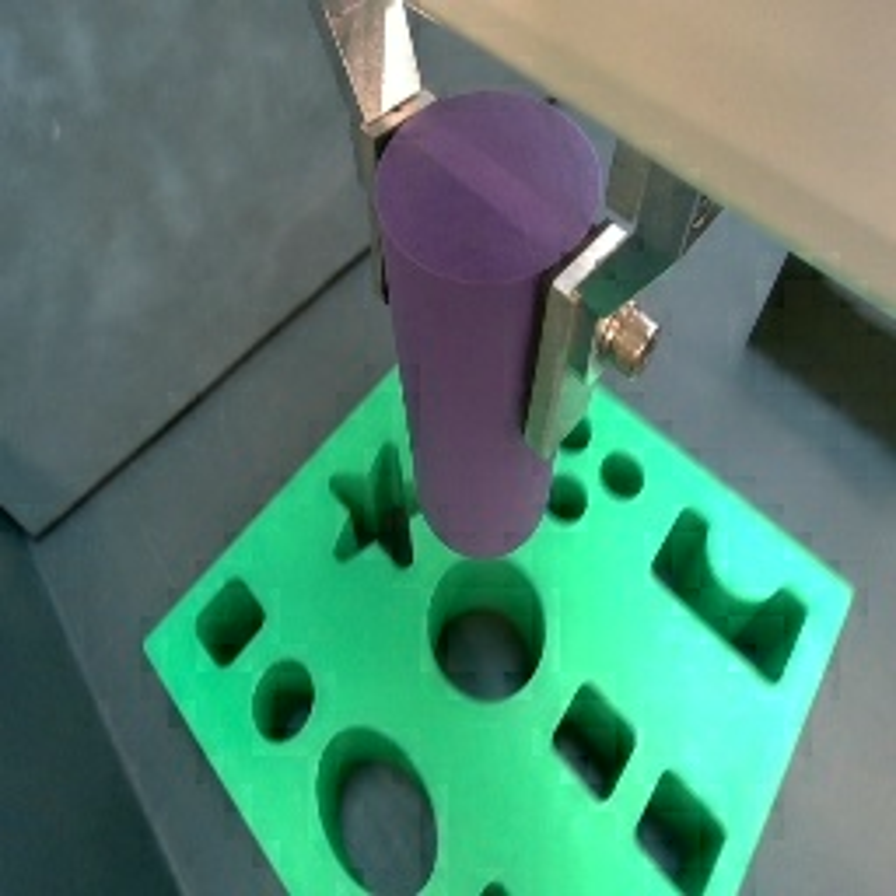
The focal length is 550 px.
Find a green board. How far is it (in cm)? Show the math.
Location: (680, 645)
Endpoints: (152, 635), (834, 635)
Size in pixels = 834 - 152 = 682 px
Physical size ≈ 30.0 cm
Distance from the camera = focal length * physical size / size in pixels = 550 * 30.0 / 682 = 24.2 cm
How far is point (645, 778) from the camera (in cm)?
21.2
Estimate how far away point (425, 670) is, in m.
0.234
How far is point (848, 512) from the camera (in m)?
0.313
